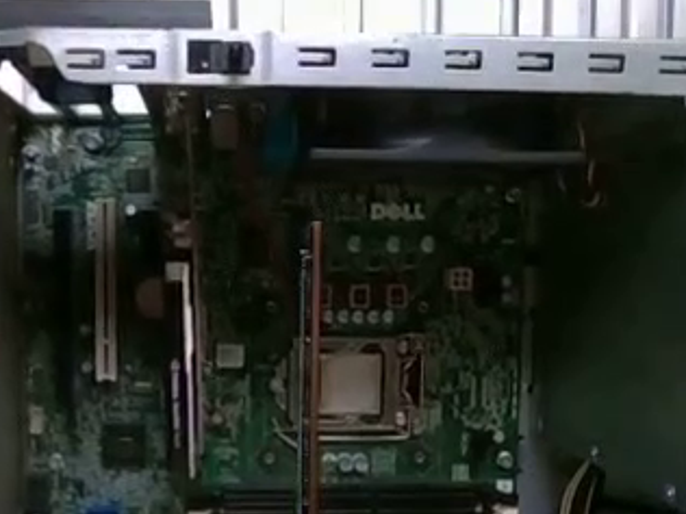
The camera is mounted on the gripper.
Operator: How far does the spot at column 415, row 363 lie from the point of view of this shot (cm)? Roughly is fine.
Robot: 43
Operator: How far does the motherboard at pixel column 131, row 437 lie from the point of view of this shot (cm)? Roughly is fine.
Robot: 41
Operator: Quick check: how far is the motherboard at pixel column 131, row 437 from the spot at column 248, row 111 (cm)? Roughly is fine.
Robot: 16
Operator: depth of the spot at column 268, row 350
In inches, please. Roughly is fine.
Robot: 16
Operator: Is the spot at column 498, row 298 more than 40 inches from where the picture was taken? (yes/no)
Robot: No.
